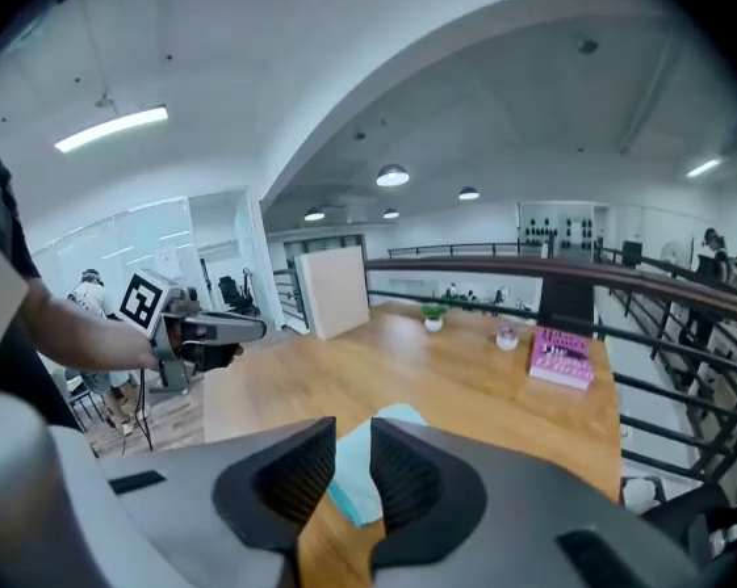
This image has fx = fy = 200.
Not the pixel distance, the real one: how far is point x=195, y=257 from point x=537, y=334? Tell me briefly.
Just about 3.50 m.
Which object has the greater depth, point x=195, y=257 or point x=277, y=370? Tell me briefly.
My answer is point x=195, y=257.
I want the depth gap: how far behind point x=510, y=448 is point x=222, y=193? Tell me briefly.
Point x=222, y=193 is 2.17 m farther back.
